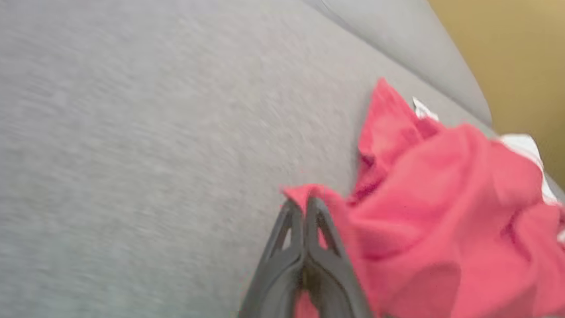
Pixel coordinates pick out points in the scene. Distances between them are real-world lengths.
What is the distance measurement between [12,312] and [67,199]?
0.041 meters

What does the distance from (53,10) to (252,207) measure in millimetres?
142

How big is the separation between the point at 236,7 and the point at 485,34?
39.30 inches

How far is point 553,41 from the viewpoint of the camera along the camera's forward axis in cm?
76.4

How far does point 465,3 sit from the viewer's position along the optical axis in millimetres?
1123

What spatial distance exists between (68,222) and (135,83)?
0.256 ft

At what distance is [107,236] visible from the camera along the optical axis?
0.410 ft

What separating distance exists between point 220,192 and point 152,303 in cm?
5.7

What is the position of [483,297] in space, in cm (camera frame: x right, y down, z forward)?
(10.9, 7.4, 16.1)

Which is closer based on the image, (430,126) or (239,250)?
(239,250)

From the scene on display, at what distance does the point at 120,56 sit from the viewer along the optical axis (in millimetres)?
176

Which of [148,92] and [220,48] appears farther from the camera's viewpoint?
[220,48]

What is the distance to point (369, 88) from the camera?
0.311 metres

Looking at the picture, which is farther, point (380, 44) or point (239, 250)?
point (380, 44)

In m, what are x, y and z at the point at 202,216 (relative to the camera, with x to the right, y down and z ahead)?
(-0.036, 0.026, 0.147)

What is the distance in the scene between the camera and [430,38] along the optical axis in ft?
2.459

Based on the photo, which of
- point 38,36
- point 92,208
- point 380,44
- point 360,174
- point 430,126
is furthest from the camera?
point 380,44

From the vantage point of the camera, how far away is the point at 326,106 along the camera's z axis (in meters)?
0.247

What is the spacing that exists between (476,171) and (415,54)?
20.82 inches

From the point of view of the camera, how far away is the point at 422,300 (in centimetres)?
13.7

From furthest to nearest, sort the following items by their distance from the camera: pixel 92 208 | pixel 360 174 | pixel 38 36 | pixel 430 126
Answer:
pixel 430 126
pixel 360 174
pixel 38 36
pixel 92 208

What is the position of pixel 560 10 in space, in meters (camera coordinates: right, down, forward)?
(0.712, -0.384, 0.788)

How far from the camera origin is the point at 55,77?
0.491 feet
